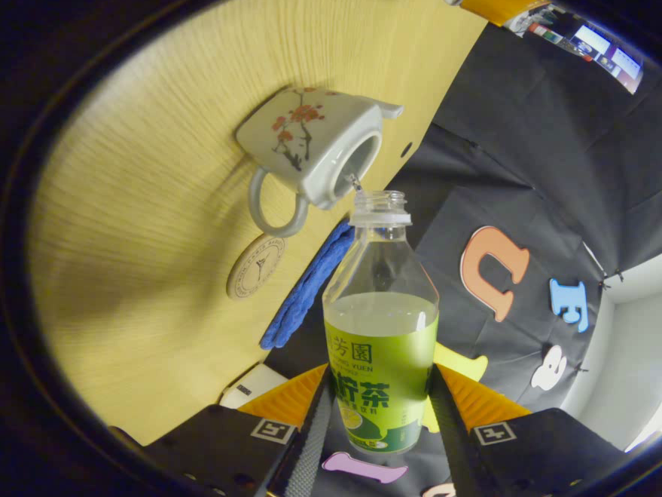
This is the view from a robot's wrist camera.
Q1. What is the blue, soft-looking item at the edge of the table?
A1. A folded cloth

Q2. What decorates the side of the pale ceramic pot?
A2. Red flowers on dark branches

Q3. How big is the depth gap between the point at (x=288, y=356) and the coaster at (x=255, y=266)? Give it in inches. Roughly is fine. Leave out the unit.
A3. 13

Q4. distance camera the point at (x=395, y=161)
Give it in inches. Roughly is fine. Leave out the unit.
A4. 24

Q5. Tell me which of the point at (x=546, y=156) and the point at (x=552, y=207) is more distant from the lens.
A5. point at (x=552, y=207)

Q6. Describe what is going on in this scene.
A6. A gripper with black and orange fingers holds a plastic bottle with its open mouth at the rim of a ceramic pot, and liquid appears to be pouring into it. The pot stands on a light wooden table near a round wooden disc and a folded blue cloth. Beyond the table is a dark covering with colourful letter shapes on it.

